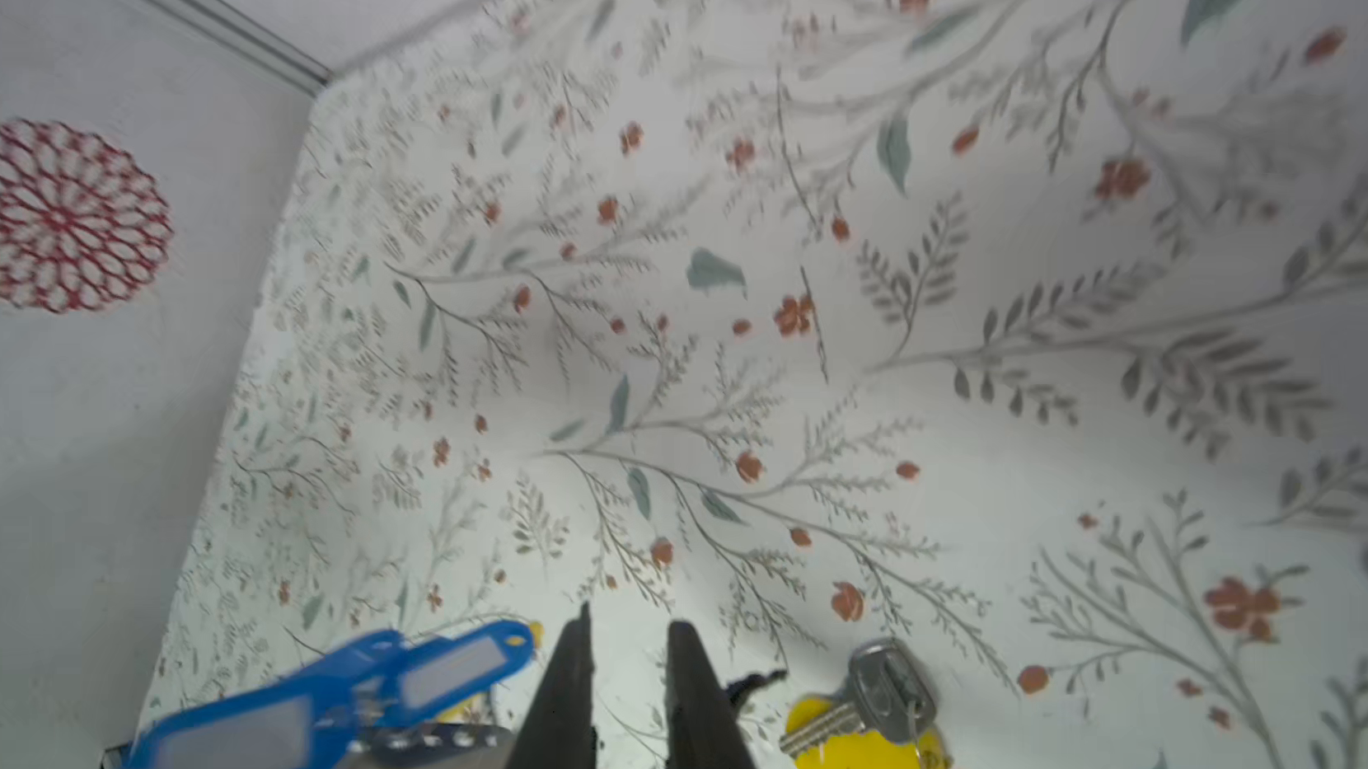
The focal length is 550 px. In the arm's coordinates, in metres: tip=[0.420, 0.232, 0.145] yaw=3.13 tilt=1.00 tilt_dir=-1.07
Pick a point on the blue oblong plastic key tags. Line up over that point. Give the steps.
Blue oblong plastic key tags: at (230, 764)
Going straight down, the gripper lands at: (854, 603)
Offset right in the picture: about -0.104 m
Offset up in the picture: about -0.028 m
Picture right, in the arm's axes = (cos(yaw), sin(yaw)) = (cos(3.13), sin(3.13)) = (-1.000, 0.012)
Picture up, in the arm's axes = (-sin(yaw), cos(yaw)) = (-0.012, -1.000)
Move = offset right * picture right + offset up * picture up = -0.104 * (-1.000, 0.012) + (-0.028) * (-0.012, -1.000) = (0.104, 0.027) m
Target = tip + move = (0.420, 0.232) + (0.104, 0.027) = (0.524, 0.259) m
Distance to move = sqrt(0.104^2 + 0.027^2) = 0.107 m
Lined up before moving (within 0.02 m)? 0.107 >= 0.02, so no
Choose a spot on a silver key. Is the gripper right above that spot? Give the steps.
Silver key: at (885, 687)
Going straight down, the gripper lands at: (854, 603)
Offset right in the picture: about 0.006 m
Offset up in the picture: about -0.024 m
Picture right, in the arm's axes = (cos(yaw), sin(yaw)) = (cos(3.13), sin(3.13)) = (-1.000, 0.012)
Picture up, in the arm's axes = (-sin(yaw), cos(yaw)) = (-0.012, -1.000)
Move = offset right * picture right + offset up * picture up = 0.006 * (-1.000, 0.012) + (-0.024) * (-0.012, -1.000) = (-0.006, 0.024) m
Target = tip + move = (0.420, 0.232) + (-0.006, 0.024) = (0.414, 0.256) m
Distance to move = sqrt((-0.006)^2 + 0.024^2) = 0.025 m
Lined up (within 0.02 m)? 0.025 >= 0.02, so no
